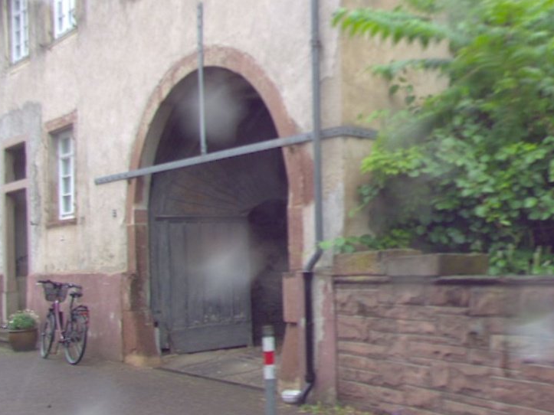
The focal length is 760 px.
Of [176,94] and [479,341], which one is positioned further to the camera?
[176,94]

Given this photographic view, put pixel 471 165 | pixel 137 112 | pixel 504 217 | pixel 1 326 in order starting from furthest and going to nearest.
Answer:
pixel 1 326
pixel 137 112
pixel 504 217
pixel 471 165

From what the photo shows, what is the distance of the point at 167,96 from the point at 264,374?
3.72 metres

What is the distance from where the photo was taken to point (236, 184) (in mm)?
11544

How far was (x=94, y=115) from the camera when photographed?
12021 mm

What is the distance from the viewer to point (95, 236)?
1200cm

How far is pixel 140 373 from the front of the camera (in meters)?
10.2

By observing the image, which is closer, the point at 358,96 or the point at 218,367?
the point at 358,96

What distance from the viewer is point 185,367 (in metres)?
10.5

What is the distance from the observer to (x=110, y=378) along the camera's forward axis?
9.96 m

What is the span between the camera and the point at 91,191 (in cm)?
1211

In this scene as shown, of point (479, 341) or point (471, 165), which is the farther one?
point (471, 165)

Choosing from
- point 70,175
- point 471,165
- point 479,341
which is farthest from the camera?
point 70,175

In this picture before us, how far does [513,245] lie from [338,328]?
199 centimetres

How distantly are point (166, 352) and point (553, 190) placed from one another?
632cm

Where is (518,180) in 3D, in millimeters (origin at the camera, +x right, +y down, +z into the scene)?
(2391, -272, 7358)

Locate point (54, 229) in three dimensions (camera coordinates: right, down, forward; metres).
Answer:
(-3.55, 0.37, 13.27)

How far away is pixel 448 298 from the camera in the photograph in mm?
5754

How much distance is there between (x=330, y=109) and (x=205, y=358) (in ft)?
14.9

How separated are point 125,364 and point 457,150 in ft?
19.7

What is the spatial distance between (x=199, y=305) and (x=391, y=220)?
4.45 metres

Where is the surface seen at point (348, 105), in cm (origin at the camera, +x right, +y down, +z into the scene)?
(71, -97, 752)

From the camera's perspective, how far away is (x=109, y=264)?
1159cm
